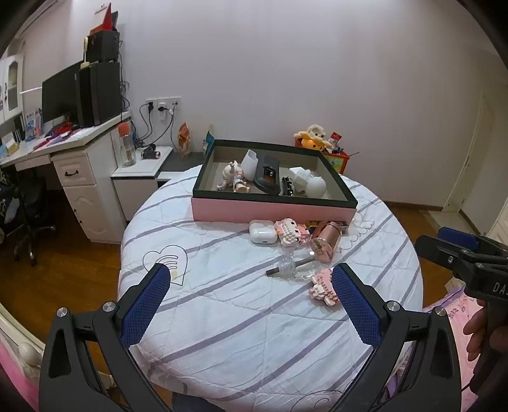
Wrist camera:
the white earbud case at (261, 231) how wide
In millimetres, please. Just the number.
41
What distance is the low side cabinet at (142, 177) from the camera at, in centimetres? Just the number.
95.3
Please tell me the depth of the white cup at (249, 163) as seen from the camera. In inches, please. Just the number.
16.0
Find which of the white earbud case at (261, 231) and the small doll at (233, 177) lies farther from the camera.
small doll
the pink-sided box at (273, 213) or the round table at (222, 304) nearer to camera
round table
